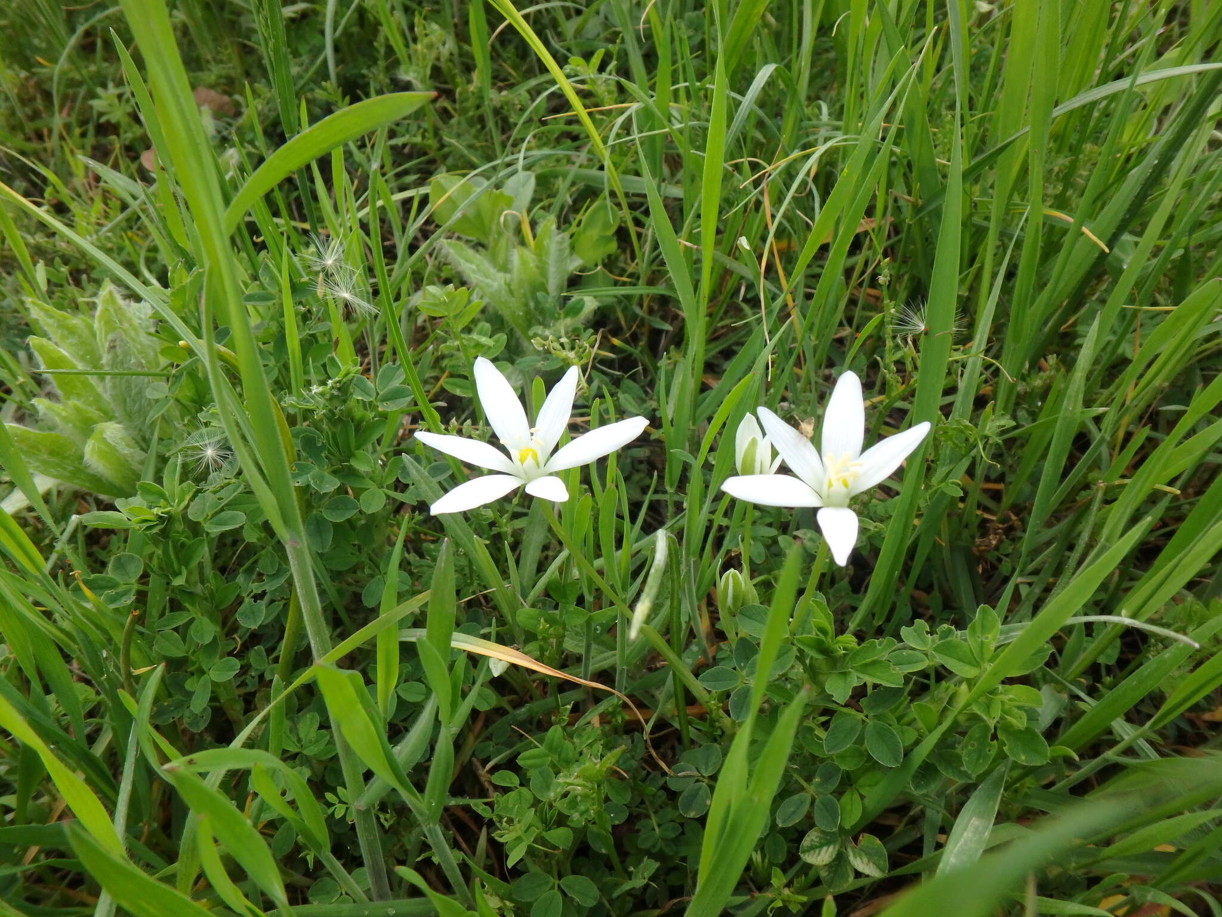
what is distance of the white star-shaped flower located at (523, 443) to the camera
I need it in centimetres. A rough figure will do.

About 20 cm.

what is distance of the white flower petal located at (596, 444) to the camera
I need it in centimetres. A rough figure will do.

About 19 cm.

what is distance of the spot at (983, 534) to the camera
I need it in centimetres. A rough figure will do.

About 27 cm.

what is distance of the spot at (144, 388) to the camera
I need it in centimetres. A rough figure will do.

About 27 cm.

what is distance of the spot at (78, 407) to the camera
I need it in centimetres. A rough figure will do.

About 27 cm.

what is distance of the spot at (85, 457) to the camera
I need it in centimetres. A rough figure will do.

About 26 cm.

